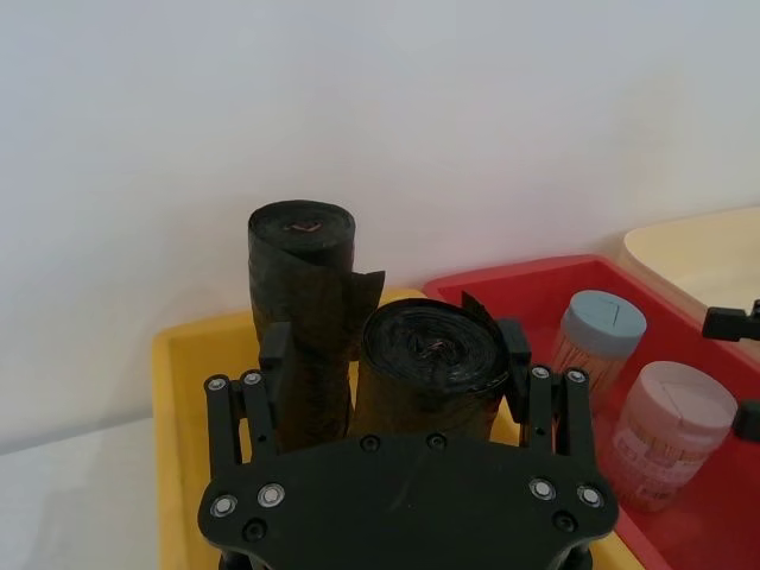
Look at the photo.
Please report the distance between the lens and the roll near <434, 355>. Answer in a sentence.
From the look of it, the roll near <434, 355> is 15.7 cm from the camera.
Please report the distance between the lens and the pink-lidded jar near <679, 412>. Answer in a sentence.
From the look of it, the pink-lidded jar near <679, 412> is 25.6 cm from the camera.
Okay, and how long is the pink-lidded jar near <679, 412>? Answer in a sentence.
The estimate for the length of the pink-lidded jar near <679, 412> is 9.5 cm.
